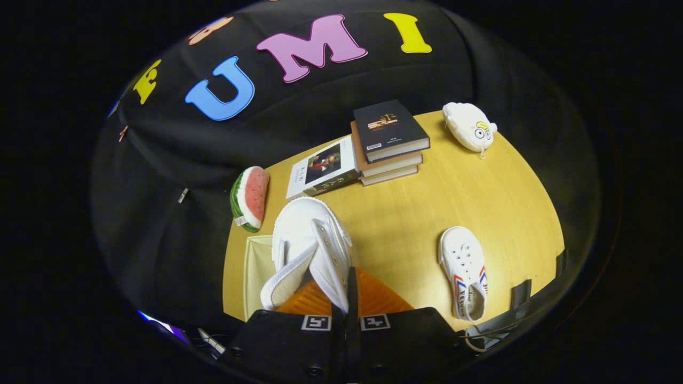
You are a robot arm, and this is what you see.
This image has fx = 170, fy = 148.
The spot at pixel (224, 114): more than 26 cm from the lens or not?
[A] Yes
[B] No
[A]
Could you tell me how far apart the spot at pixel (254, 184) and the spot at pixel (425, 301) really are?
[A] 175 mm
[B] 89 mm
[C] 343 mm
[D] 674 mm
[D]
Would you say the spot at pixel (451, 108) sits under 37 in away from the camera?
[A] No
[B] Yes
[B]
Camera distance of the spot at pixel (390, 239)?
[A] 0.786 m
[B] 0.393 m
[B]
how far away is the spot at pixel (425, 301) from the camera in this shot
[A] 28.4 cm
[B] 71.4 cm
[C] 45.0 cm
[A]
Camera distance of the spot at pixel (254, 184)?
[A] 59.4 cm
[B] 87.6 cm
[A]
